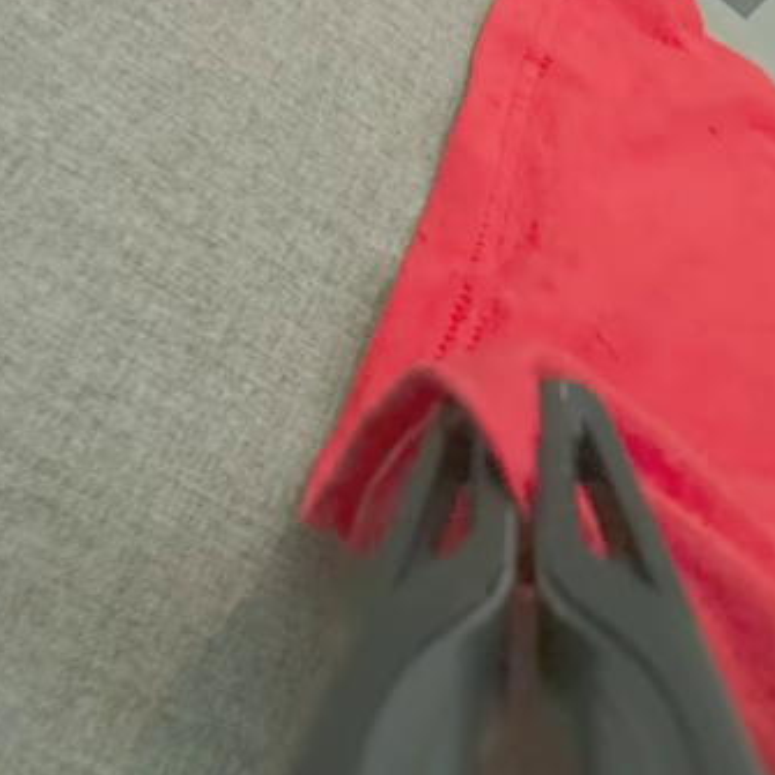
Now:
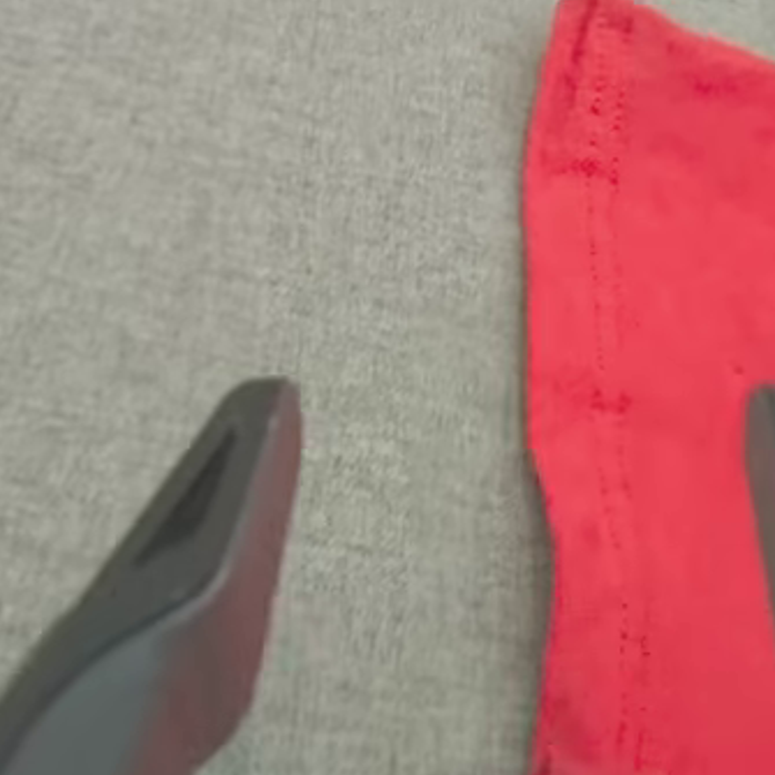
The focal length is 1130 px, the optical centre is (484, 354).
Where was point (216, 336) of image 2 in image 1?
[322, 140]
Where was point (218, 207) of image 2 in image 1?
[340, 63]
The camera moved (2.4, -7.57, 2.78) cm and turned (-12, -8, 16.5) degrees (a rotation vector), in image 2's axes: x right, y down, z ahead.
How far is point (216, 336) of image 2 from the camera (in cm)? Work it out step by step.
In image 1: (322, 140)
Lens distortion: small
Without the rotation = (322, 140) rotated by (12, 8, -16.5) degrees = (383, -75)
Disparity in y = -75 - 336 = -411 px
Pixels from centre = -75 - 354 = -429 px
Depth = (focal length · move down - pixels from centre · move ahead) / disparity = (1130 · (-7.57) - (-429) · 2.78) / (-411) = (-8554.1 - (-1192.62)) / (-411) = -7361.48 / (-411) = 17.9 cm
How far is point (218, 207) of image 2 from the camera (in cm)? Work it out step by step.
In image 1: (340, 63)
Lens distortion: small
Without the rotation = (340, 63) rotated by (12, 8, -16.5) degrees = (375, -164)
Disparity in y = -164 - 207 = -371 px
Pixels from centre = -164 - 354 = -518 px
Depth = (focal length · move down - pixels from centre · move ahead) / disparity = (1130 · (-7.57) - (-518) · 2.78) / (-371) = (-8554.1 - (-1440.04)) / (-371) = -7114.06 / (-371) = 19.2 cm
